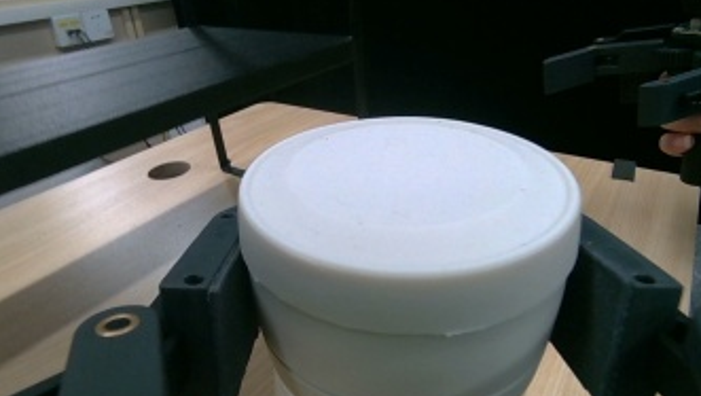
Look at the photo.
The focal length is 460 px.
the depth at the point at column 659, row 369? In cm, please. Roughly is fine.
7cm

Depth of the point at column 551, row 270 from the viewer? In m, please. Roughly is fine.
0.07m

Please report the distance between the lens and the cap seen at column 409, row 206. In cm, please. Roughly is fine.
7cm

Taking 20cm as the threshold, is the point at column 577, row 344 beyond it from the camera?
No

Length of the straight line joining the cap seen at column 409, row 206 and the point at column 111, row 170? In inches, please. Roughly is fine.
23in

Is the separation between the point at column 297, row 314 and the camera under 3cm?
No

